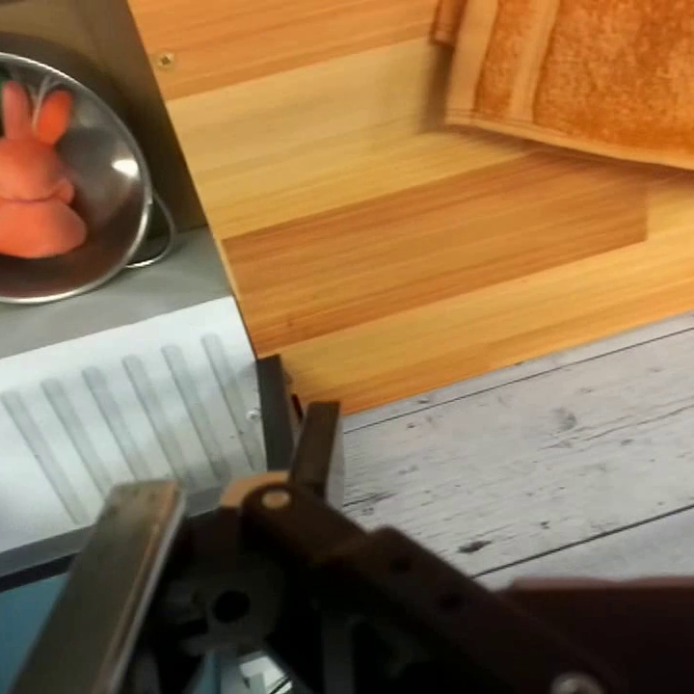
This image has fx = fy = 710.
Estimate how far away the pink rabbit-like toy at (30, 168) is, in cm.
33.8
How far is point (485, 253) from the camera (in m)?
0.336
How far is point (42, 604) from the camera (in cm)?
29.5
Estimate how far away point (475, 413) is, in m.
0.346
